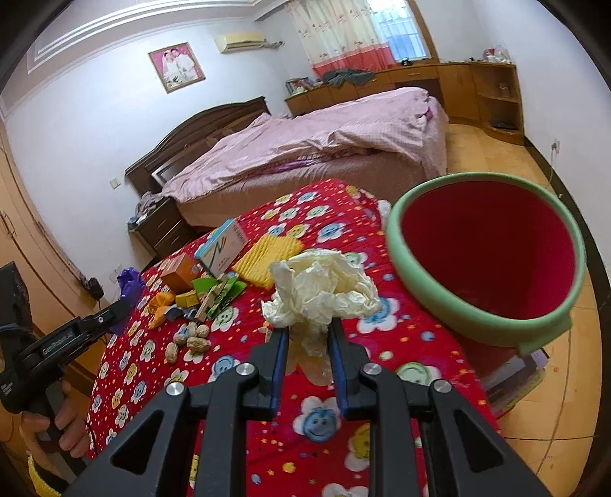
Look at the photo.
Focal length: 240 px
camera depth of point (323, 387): 16 cm
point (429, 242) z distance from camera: 31 cm
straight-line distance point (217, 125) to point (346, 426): 289 cm
